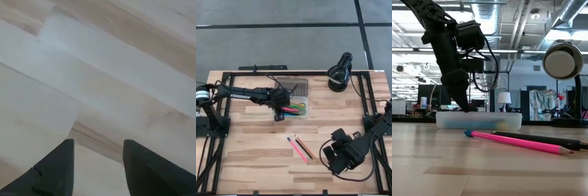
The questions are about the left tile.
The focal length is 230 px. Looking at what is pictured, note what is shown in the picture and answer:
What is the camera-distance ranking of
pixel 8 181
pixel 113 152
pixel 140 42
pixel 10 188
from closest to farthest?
pixel 10 188 → pixel 8 181 → pixel 113 152 → pixel 140 42

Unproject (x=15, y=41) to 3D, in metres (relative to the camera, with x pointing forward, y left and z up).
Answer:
(0.246, 0.092, 0.063)

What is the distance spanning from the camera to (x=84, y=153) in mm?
252

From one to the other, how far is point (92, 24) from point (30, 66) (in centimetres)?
8.8

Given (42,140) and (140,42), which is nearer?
(42,140)

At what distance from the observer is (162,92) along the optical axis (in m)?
0.281

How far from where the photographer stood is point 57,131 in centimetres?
24.8

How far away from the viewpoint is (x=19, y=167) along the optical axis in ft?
0.769

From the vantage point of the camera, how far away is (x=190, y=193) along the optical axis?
6.0 centimetres

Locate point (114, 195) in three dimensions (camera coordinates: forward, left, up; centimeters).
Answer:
(25.6, -1.9, -11.3)

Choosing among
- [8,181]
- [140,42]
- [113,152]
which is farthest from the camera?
[140,42]

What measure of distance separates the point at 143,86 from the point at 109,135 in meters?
0.073

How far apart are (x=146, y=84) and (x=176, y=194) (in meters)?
0.223

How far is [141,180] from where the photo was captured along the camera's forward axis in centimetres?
8.3

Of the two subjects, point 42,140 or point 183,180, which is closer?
point 183,180

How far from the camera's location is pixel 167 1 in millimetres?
294

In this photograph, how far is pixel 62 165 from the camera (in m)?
0.074

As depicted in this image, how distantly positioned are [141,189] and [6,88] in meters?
0.199

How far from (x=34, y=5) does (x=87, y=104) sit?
12.9 centimetres

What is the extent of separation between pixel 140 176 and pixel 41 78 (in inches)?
7.49

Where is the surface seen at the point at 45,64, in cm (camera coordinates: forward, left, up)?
(25.1, 6.0, 3.7)

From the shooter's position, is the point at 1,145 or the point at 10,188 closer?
the point at 10,188

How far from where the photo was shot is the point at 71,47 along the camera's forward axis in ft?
0.854
